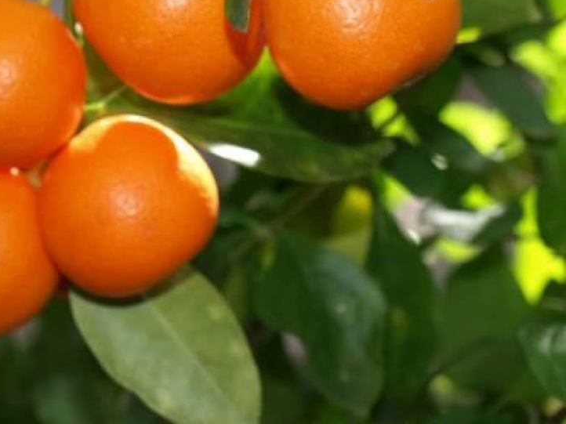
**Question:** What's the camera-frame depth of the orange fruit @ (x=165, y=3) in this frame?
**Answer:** around 0.502 m

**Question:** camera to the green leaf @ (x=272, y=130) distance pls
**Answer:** around 0.550 m

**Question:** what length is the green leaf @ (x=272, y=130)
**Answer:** around 0.065 m

